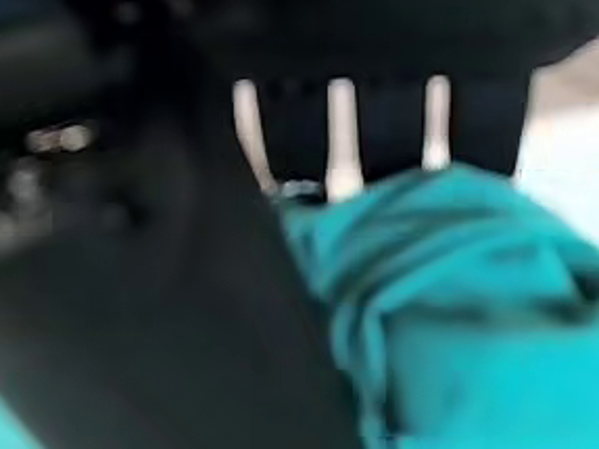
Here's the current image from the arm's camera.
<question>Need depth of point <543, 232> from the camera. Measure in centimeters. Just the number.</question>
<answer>9.7</answer>
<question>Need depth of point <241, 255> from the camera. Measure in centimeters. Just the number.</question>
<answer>6.8</answer>
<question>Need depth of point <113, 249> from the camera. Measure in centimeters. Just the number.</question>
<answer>6.3</answer>
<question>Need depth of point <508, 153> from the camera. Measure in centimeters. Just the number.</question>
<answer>12.4</answer>
